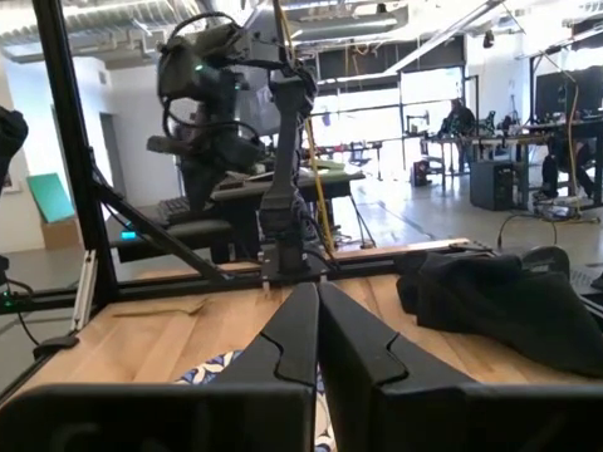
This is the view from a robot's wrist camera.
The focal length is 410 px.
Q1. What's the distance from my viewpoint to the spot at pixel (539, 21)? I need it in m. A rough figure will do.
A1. Roughly 4.9 metres

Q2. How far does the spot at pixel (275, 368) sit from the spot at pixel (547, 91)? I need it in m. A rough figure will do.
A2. Roughly 4.9 metres

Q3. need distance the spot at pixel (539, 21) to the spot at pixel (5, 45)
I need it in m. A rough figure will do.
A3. Roughly 5.9 metres

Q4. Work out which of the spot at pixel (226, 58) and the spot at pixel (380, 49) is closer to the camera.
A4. The spot at pixel (226, 58)

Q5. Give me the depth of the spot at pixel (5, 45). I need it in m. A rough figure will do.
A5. Roughly 4.1 metres

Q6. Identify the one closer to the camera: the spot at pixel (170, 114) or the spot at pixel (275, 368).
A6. The spot at pixel (275, 368)

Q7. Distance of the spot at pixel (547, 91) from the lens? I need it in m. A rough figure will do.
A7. Roughly 4.1 metres

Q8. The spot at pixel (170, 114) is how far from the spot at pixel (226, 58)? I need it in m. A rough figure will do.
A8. Roughly 0.1 metres

